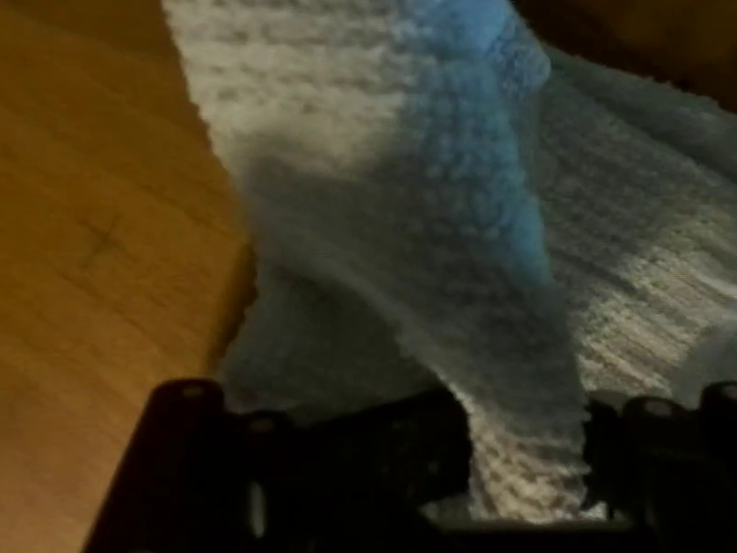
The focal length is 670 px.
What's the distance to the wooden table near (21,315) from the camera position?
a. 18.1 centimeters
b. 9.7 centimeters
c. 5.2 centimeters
a
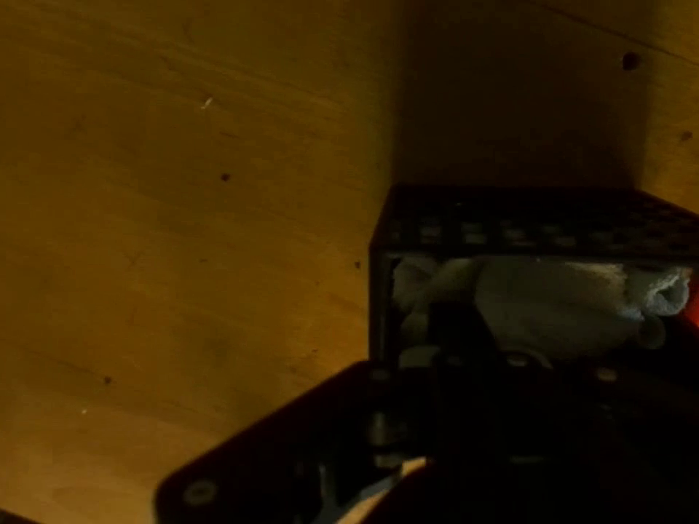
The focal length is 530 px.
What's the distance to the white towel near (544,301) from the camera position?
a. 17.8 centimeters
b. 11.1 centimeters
a
